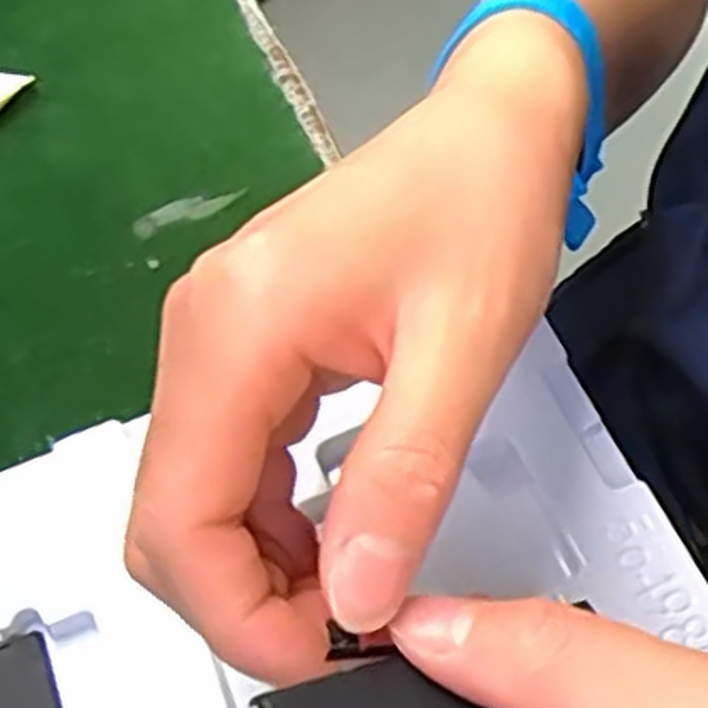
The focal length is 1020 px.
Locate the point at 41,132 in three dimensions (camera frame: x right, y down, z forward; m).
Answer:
(-0.120, -0.085, 0.396)

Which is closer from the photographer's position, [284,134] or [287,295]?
[287,295]

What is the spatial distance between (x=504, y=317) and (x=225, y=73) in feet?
0.84

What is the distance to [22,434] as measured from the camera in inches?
13.16

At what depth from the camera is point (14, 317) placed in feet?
1.16

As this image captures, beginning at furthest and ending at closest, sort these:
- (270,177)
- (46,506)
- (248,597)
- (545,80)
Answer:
(270,177) → (46,506) → (545,80) → (248,597)

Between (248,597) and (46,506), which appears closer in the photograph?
(248,597)

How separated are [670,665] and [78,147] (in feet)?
1.00

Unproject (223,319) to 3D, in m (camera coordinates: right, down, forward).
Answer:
(-0.023, -0.006, 0.179)

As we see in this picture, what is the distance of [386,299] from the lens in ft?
0.61

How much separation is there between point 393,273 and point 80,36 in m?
0.29

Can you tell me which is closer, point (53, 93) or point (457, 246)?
point (457, 246)

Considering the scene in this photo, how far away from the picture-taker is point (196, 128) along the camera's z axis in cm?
39.3

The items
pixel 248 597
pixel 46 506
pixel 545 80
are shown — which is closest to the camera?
pixel 248 597

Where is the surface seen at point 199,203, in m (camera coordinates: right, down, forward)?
(-0.056, -0.055, 0.373)

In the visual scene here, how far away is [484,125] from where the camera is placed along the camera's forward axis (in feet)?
0.70

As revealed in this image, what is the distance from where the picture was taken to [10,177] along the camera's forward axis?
38.7 cm

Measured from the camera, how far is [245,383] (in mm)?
177

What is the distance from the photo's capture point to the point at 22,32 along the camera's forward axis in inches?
16.63

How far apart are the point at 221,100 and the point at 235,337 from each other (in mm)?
245

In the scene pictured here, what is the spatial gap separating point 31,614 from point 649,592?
16.3 cm

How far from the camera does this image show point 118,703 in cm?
26.5

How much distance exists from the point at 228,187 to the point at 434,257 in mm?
201
